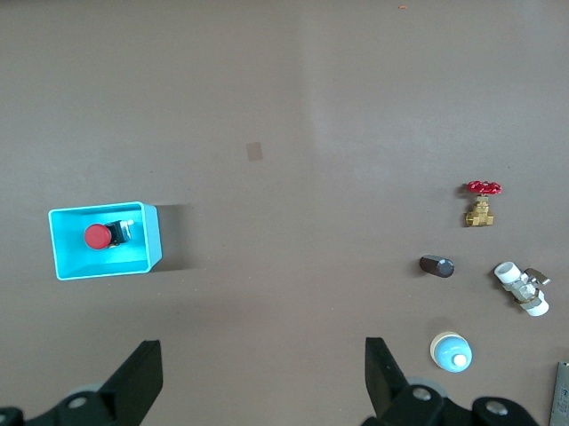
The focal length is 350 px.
The red button @ (98,234): how wide? 1.5 inches
